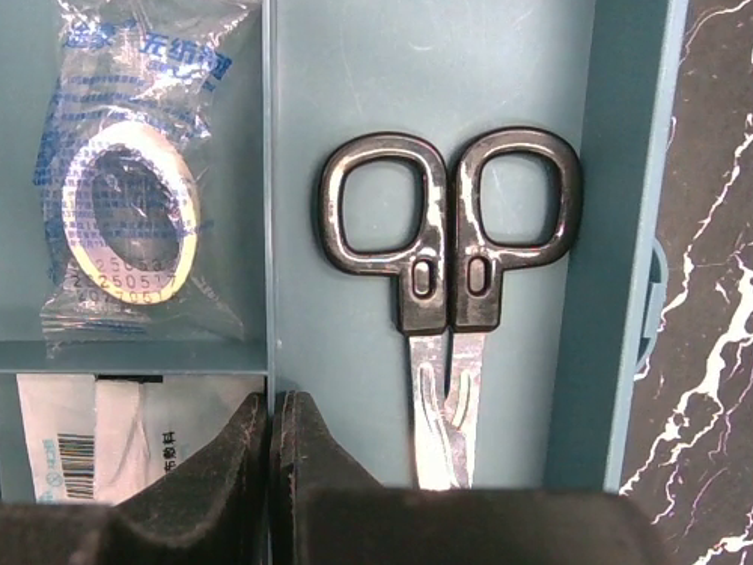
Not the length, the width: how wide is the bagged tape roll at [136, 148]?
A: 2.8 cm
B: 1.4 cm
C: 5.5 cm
A
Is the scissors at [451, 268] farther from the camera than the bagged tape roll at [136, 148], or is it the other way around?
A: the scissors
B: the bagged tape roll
A
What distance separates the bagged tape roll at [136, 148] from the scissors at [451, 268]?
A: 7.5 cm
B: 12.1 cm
A
